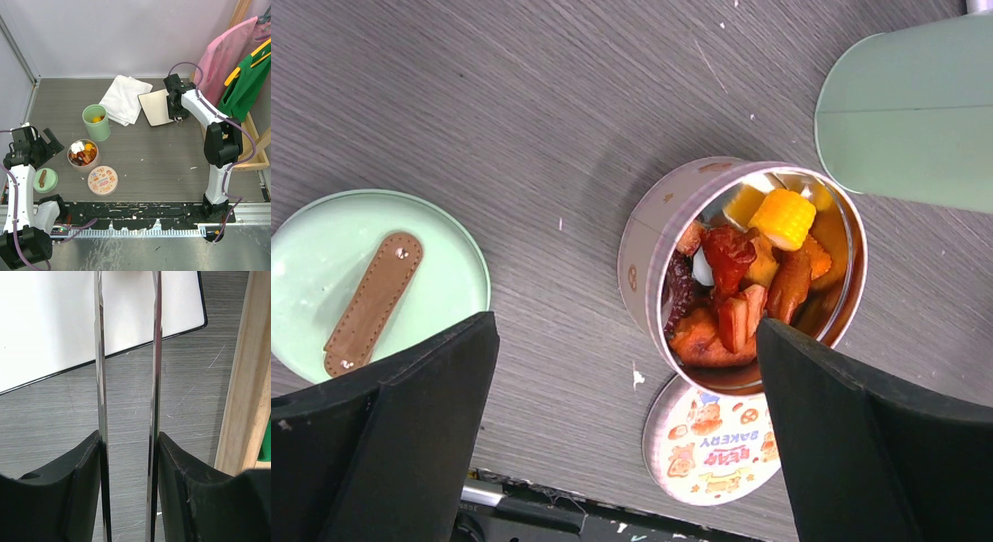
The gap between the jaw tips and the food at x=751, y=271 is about 14.4 cm.
